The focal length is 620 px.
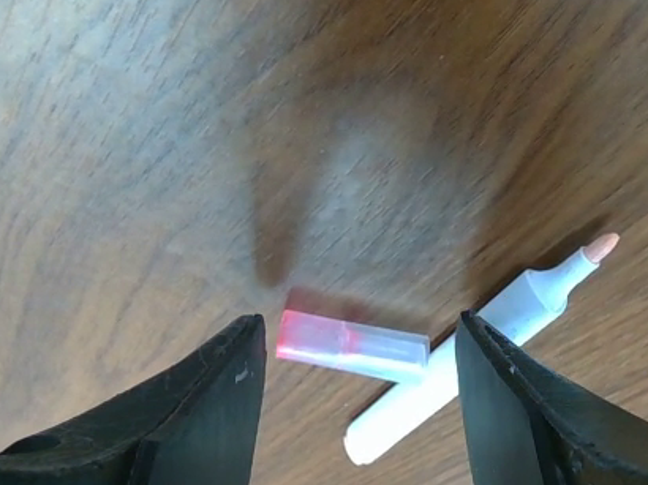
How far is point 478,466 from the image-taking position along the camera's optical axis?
11.9 centimetres

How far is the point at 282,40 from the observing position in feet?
0.359

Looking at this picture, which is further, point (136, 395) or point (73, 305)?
point (73, 305)

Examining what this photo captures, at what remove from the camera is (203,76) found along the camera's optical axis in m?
0.116

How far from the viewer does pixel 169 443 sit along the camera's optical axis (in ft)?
0.263

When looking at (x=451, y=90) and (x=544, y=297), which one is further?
(x=544, y=297)

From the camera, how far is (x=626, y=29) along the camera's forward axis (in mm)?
101

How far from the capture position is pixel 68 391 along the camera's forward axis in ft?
0.662

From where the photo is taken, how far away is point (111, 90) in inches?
4.75

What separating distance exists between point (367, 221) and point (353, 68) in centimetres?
3.7

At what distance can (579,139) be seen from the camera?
4.60 inches

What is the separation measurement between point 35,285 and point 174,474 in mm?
101

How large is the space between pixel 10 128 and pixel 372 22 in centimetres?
7.7

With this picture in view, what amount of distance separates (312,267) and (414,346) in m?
0.034

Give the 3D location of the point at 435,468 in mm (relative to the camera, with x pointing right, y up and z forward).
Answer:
(40, -81, 219)

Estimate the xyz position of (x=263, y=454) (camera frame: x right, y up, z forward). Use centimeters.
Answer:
(-2.1, -7.5, 22.1)

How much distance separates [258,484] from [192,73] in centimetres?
17.6

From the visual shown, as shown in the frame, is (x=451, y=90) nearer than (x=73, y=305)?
Yes

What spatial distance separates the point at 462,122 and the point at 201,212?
0.198 ft

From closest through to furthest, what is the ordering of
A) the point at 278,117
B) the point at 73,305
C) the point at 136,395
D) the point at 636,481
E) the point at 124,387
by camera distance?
the point at 636,481 < the point at 136,395 < the point at 278,117 < the point at 73,305 < the point at 124,387

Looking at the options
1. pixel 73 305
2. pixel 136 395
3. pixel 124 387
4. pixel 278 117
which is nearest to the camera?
pixel 136 395

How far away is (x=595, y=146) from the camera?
0.385 ft

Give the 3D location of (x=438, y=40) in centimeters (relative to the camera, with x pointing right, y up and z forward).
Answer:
(2.0, 3.5, 10.6)
